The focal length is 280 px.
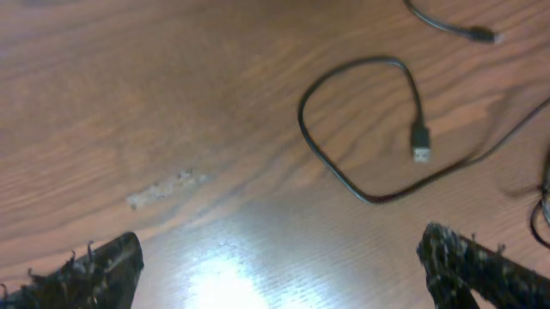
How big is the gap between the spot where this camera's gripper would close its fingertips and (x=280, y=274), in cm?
21.1

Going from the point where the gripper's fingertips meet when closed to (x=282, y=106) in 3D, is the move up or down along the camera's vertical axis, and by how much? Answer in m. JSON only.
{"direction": "up", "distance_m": 0.081}

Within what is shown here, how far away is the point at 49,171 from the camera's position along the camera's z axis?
0.269 m

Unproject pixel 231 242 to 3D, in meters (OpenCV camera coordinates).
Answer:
(-0.041, 0.090, 0.281)

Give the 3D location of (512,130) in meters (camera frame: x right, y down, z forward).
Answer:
(0.243, -0.023, 0.279)

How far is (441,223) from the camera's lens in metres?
0.286

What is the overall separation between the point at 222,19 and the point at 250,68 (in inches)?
2.06

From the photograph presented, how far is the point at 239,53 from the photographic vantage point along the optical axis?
26.5cm

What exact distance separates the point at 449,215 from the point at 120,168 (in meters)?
0.335

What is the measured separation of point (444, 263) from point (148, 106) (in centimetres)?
26.3

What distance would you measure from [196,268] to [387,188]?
0.209 meters

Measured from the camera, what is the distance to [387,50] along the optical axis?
10.58 inches

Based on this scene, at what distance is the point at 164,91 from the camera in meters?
0.266

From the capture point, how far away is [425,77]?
0.272 metres

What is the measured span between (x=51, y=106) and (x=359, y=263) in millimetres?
340

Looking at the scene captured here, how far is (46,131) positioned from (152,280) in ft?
0.585

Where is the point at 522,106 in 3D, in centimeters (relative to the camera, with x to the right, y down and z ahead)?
(25.2, -4.7, 27.8)

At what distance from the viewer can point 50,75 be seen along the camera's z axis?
10.27 inches

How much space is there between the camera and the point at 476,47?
0.271 meters

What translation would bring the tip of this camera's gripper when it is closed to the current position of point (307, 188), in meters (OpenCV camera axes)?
(0.035, 0.000, 0.184)

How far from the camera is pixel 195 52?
0.864ft

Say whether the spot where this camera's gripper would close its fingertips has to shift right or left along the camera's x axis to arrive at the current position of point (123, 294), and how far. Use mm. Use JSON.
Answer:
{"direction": "left", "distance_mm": 45}
